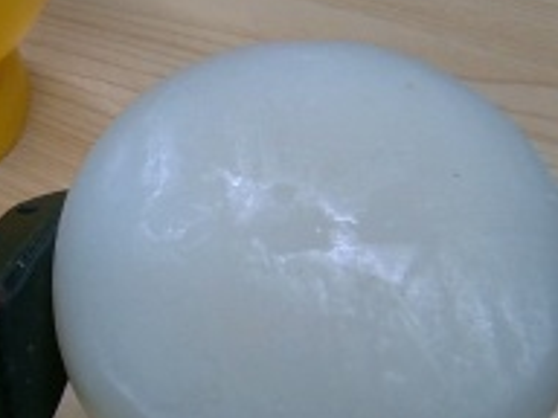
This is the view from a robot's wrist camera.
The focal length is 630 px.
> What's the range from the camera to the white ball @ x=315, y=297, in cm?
Approximately 6.9 centimeters.
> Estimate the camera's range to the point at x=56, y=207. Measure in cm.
The point at x=56, y=207 sits about 9.0 centimeters away.
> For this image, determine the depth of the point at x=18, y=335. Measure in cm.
7.2 centimeters or so.
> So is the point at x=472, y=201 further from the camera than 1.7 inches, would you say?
yes
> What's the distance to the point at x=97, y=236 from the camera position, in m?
The depth is 0.075 meters.
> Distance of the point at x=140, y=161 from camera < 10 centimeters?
yes
